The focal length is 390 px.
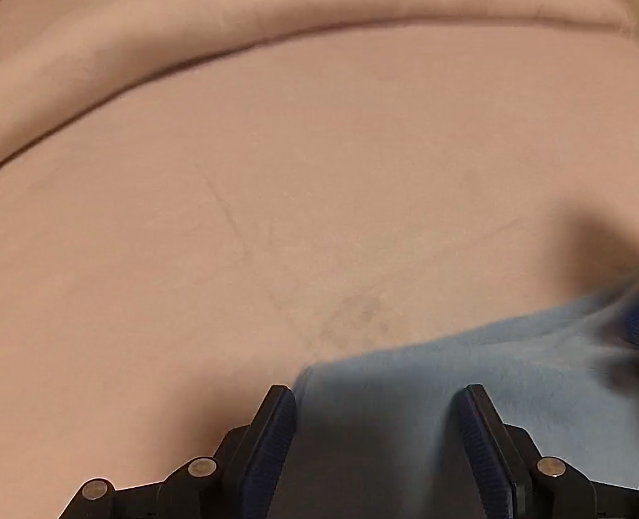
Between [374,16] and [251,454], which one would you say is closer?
[251,454]

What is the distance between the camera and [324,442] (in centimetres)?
12.5

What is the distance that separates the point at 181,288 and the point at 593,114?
1.119 feet

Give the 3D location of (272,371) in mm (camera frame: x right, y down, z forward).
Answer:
(-19, 43, 146)

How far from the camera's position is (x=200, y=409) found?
13.6 cm

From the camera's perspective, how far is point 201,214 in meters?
0.19

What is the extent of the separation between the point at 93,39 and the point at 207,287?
27.3cm

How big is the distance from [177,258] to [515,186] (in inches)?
7.36

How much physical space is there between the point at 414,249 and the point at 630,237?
0.14 meters

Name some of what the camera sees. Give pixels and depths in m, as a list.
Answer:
- pink bed sheet (258,216): 0.191 m
- folded pink duvet (258,10): 0.304 m

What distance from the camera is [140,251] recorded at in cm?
18.3

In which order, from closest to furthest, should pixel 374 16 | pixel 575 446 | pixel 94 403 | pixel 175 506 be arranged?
pixel 175 506 < pixel 575 446 < pixel 94 403 < pixel 374 16

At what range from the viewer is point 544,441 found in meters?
0.11

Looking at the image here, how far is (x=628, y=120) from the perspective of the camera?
0.26 metres

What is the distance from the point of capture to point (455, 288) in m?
0.16

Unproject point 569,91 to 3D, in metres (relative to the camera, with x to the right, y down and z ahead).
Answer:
(0.222, -0.163, 0.276)

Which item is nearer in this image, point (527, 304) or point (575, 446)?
point (575, 446)

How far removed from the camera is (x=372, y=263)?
172 millimetres
